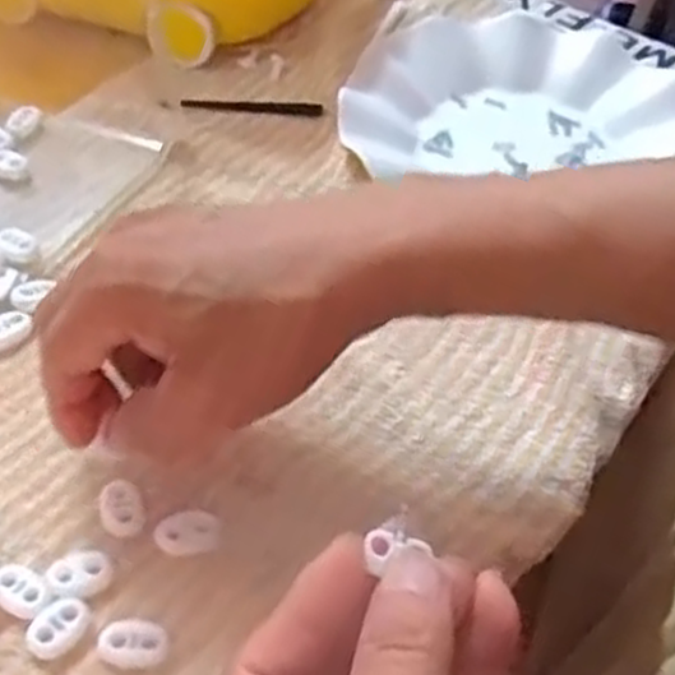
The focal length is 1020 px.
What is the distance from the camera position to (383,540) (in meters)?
0.274

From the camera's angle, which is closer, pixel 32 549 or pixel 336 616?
pixel 336 616

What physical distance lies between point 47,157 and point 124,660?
0.835 feet

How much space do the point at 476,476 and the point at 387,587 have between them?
0.145 m

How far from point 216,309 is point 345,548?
86 millimetres

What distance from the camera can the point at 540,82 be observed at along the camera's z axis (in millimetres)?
559

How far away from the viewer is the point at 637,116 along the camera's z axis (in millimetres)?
537

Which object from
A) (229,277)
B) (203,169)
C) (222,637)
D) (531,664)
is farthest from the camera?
(203,169)

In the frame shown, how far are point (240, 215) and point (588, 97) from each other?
28.8cm

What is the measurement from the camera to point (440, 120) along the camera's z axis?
1.754 ft

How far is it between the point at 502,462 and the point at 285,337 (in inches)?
4.96

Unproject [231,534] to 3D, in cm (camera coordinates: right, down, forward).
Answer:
(-3.8, 7.1, 37.0)

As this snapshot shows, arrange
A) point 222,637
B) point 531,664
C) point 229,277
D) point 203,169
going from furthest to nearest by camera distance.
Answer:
point 203,169 > point 531,664 > point 222,637 > point 229,277

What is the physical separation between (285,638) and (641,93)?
39.6cm

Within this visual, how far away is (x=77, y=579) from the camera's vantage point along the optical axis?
0.350 metres

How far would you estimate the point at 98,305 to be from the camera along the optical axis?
1.041 ft

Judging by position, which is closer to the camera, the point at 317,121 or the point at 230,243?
the point at 230,243

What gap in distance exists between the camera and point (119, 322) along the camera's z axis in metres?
0.320

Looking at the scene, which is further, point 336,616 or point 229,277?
point 229,277

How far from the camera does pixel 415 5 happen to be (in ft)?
1.998

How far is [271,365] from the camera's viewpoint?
0.322 m

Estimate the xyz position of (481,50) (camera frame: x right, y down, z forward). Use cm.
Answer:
(8.0, -15.9, 56.1)

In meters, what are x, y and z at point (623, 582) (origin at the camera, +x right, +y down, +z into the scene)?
(0.122, 0.105, 0.453)
